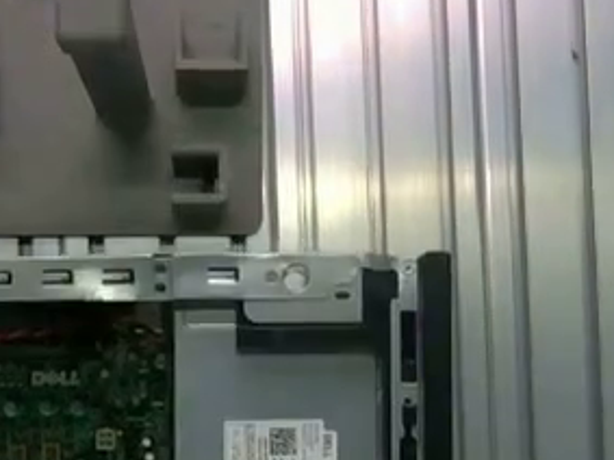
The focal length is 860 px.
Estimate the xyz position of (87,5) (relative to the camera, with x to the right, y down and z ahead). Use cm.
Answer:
(-8.8, -8.9, 35.2)

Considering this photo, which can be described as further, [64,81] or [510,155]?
[510,155]

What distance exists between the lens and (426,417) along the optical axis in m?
0.31

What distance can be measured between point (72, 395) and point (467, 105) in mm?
277

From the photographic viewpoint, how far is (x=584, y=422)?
0.49 meters

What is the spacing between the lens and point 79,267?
0.30m

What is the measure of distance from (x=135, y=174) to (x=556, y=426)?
0.910ft

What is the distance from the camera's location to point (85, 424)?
0.45 metres

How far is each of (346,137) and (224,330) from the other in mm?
211

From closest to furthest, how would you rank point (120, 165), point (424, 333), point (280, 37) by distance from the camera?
point (424, 333), point (120, 165), point (280, 37)

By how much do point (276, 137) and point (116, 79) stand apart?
122mm

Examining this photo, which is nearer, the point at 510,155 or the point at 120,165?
the point at 120,165

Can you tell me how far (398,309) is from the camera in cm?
32.1

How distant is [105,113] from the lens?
1.554ft

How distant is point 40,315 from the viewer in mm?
432

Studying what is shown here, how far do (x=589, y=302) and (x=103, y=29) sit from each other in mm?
313

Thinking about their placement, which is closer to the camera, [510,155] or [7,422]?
[7,422]

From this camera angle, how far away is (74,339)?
434 mm

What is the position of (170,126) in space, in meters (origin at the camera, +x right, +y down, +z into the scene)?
(-0.077, -0.057, 0.489)

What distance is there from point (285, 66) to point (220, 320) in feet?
0.74

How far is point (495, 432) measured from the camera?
1.609ft

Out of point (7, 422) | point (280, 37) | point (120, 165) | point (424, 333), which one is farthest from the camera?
point (280, 37)

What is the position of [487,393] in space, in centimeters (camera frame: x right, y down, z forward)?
(10.2, 9.4, 49.4)
